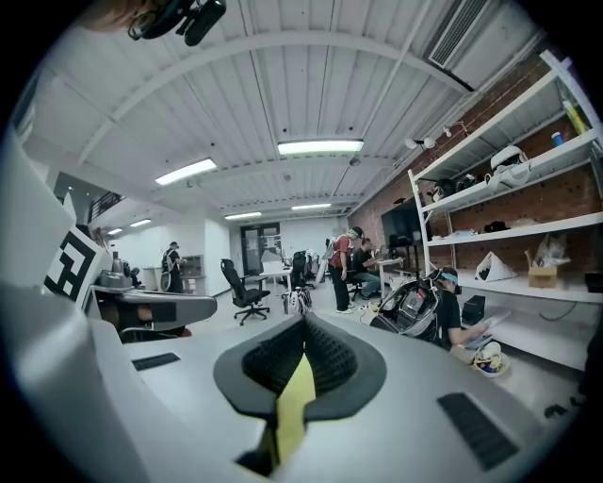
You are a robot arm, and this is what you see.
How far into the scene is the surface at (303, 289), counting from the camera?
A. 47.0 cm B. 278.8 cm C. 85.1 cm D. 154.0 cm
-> B
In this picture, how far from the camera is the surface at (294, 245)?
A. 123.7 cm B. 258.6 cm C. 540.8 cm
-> C
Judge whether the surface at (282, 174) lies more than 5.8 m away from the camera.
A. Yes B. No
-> B
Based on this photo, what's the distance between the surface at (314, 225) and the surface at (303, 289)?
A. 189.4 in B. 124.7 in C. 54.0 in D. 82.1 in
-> B
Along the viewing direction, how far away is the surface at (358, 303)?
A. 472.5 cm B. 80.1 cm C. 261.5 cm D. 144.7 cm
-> C
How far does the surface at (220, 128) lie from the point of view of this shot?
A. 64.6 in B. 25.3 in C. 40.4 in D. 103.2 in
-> A
